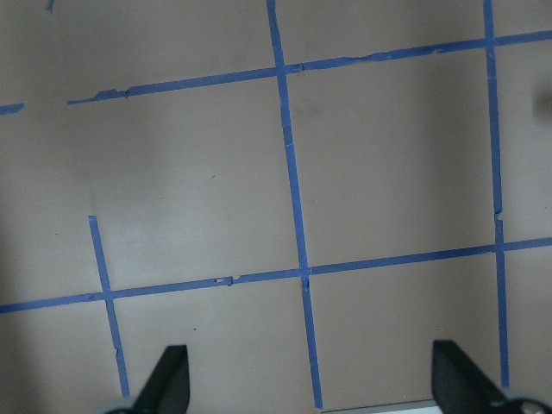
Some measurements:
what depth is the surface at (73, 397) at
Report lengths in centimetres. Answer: 52.5 centimetres
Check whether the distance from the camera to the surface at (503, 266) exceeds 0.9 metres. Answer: no
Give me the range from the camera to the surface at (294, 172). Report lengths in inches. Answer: 18.7 inches
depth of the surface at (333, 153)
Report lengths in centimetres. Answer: 47.2 centimetres
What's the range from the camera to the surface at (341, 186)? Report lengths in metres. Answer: 0.478 metres
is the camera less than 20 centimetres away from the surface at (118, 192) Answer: no
